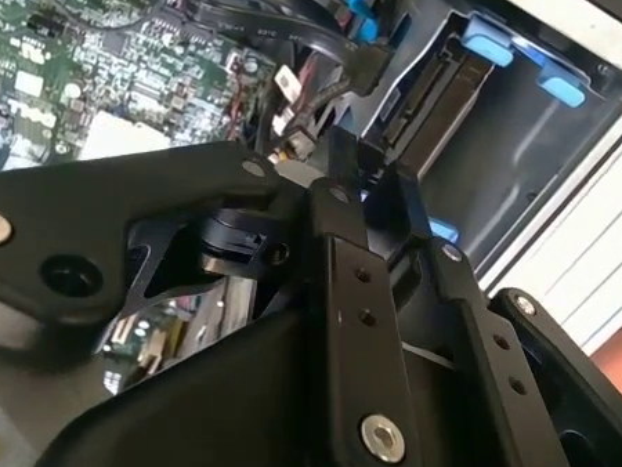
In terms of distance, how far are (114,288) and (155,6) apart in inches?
10.20

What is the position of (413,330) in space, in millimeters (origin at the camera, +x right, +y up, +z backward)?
(21, -20, -114)

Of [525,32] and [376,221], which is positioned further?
[525,32]

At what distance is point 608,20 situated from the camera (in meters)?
0.150

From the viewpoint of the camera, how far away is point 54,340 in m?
0.066

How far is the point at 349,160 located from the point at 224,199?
0.045 meters

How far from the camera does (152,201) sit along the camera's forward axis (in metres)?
0.090

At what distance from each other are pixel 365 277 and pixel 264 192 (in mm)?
28

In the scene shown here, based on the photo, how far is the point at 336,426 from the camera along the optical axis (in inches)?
2.62

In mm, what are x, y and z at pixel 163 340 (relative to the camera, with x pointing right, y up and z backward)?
(-112, -81, -433)

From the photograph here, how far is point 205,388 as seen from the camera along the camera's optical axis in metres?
0.072

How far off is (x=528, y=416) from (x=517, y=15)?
13.3 centimetres

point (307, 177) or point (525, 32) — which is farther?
point (525, 32)

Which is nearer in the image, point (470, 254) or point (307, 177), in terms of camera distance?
point (307, 177)

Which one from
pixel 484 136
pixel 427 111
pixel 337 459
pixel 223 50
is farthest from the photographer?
pixel 223 50

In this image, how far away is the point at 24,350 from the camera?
0.219 ft

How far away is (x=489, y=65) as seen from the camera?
178 mm

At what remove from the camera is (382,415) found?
0.071 m

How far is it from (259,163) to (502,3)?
0.344ft

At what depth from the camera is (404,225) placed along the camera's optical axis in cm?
13.2

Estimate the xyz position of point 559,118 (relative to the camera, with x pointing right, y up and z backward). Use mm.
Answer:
(99, 46, -210)

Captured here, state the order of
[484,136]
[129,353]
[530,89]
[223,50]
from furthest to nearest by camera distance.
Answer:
[129,353] > [223,50] > [484,136] > [530,89]

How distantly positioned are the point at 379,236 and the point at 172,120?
0.224 meters
